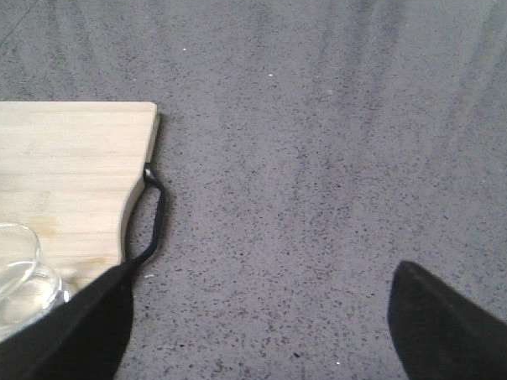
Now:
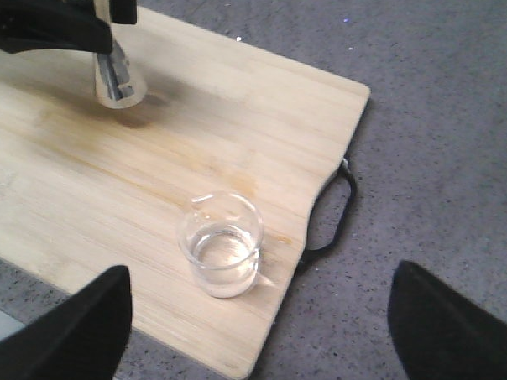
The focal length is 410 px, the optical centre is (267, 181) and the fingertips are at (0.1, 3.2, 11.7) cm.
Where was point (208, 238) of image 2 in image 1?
[7, 290]
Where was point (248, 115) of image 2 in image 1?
[34, 162]
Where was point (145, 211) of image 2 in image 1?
out of view
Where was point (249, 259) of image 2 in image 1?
[55, 292]
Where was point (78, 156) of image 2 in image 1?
out of view
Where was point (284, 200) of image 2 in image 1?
[91, 224]
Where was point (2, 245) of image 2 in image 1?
out of view
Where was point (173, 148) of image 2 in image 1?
out of view
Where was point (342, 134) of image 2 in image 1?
[137, 148]
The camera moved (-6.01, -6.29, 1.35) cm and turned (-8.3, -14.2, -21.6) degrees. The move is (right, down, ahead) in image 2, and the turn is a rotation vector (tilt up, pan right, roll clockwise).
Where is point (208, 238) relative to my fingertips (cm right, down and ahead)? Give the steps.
Same point in image 1: (7, 290)
Lens distortion: small
With the camera's turn undone = (7, 290) rotated by (8.3, 14.2, 21.6) degrees = (125, 149)
Disparity in y = 149 − 238 = -89 px
Pixels from centre = 149 − 181 = -32 px
Depth = (focal length × move down − pixels from centre × move ahead) ÷ disparity = (410 × (-6.29) − (-32) × 1.35) ÷ (-89) = (-2578.9 − (-43.2)) ÷ (-89) = -2535.7 ÷ (-89) = 28.5 cm
Right of the camera = (x − centre x) × depth ÷ focal length = (208 − 267) × 28.5 ÷ 410 = -4.1 cm
Down from the camera = (y − centre y) × depth ÷ focal length = (238 − 181) × 28.5 ÷ 410 = 4.0 cm
Offset = (right, down, depth) − fingertips = (-4.1, 4.0, 28.5) − (0.1, 3.2, 11.7) = (-4.2, 0.8, 16.8) cm
Between the fingers? no
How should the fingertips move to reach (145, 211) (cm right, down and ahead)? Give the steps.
Same point in image 1: out of view, so can't triangulate
Estimated depth ≈ 30.0 cm
Right of the camera = (x − centre x) × depth ÷ focal length = (145 − 267) × 30.0 ÷ 410 = -8.9 cm
Down from the camera = (y − centre y) × depth ÷ focal length = (211 − 181) × 30.0 ÷ 410 = 2.2 cm
Offset = (right, down, depth) − fingertips = (-8.9, 2.2, 30.0) − (0.1, 3.2, 11.7) = (-9.0, -1.0, 18.3) cm
Between the fingers? no
